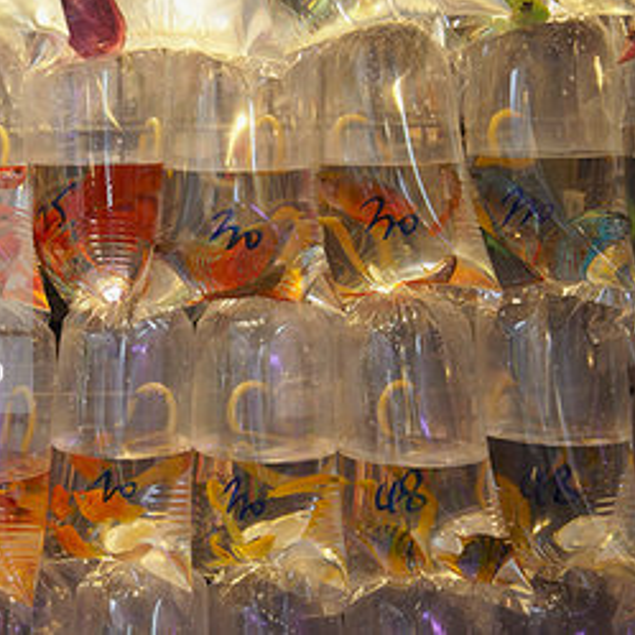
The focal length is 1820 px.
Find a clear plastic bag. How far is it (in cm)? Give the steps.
Pixel: (567, 457)
Endpoints: (544, 289), (587, 628)
Span in the image = sqrt((587 - 544)**2 + (628 - 289)**2) = 342 px
Real span ~ 24.7 cm
Distance = focal length * real span / span in the image = 1820 * 24.7 / 342 = 131.4 cm
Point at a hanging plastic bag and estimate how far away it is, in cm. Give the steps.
Pixel: (549, 159)
Endpoints: (526, 29), (577, 291)
Span in the image = sqrt((577 - 526)**2 + (291 - 29)**2) = 267 px
Real span ~ 19.2 cm
Distance = focal length * real span / span in the image = 1820 * 19.2 / 267 = 130.9 cm
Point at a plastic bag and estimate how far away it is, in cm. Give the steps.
Pixel: (416, 460)
Endpoints: (396, 291), (452, 631)
Span in the image = sqrt((452 - 396)**2 + (631 - 291)**2) = 345 px
Real span ~ 24.7 cm
Distance = focal length * real span / span in the image = 1820 * 24.7 / 345 = 130.3 cm
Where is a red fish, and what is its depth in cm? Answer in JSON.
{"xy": [90, 14], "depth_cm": 125.6}
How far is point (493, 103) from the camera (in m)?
1.308
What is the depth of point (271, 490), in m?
1.286
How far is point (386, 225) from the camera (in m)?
1.277
